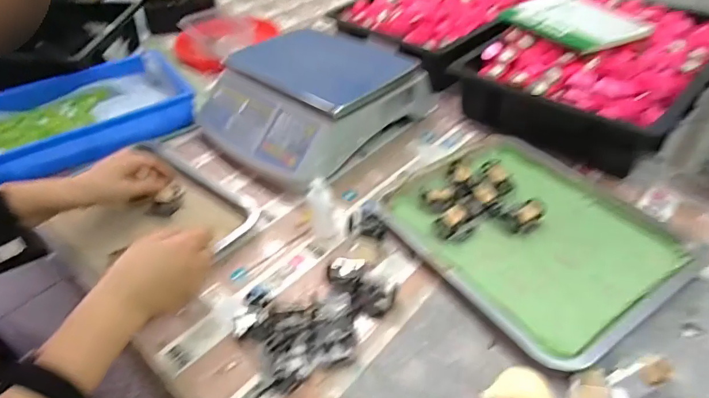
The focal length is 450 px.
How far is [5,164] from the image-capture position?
0.658 meters

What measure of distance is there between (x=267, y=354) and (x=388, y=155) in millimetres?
382

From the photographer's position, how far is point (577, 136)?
654 millimetres

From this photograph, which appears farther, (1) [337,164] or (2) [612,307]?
(1) [337,164]

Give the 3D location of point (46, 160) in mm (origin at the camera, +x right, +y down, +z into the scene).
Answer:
(-475, -60, 688)

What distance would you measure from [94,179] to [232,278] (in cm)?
23.1

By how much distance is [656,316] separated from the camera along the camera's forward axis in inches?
18.39

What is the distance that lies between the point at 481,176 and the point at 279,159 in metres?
0.285

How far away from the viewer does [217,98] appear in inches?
29.82

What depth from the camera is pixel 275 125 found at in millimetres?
668

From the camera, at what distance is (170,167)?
64.5 cm

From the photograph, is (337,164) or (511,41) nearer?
(337,164)

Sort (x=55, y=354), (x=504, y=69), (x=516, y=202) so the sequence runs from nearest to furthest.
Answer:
(x=55, y=354) → (x=516, y=202) → (x=504, y=69)

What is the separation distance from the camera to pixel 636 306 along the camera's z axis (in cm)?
46.8

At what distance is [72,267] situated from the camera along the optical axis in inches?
24.45

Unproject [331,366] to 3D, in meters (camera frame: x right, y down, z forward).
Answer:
(-0.022, 0.162, 0.438)

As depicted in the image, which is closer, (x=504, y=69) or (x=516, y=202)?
(x=516, y=202)

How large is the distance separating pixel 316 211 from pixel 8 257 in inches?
13.95

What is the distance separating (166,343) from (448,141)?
50.5 centimetres

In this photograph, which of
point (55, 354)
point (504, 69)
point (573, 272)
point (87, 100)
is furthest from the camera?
point (87, 100)

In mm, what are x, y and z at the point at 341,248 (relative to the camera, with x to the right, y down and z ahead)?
(-16, 62, 563)

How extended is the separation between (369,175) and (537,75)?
0.968 ft

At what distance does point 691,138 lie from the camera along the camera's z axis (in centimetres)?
68.3
